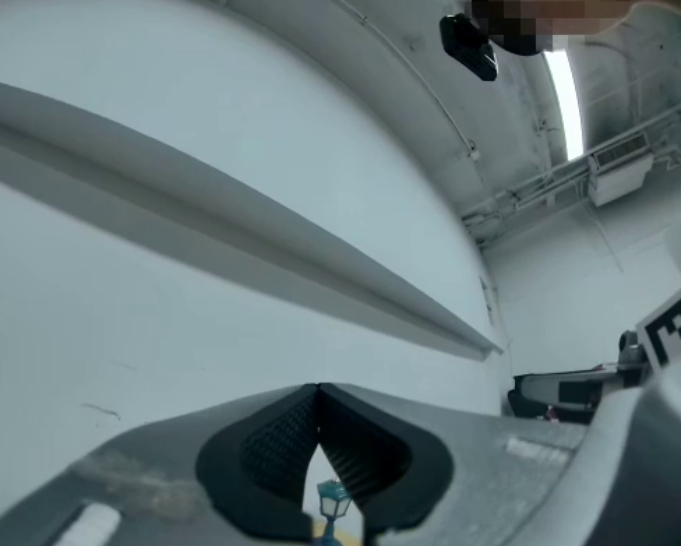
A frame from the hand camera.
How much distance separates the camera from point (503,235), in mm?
2744 mm.
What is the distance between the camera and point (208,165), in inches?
13.7 in.
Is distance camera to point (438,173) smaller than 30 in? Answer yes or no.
No.
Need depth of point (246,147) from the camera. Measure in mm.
436 mm.
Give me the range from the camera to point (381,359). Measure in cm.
77.6 cm.
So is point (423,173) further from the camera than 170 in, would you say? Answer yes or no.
No.
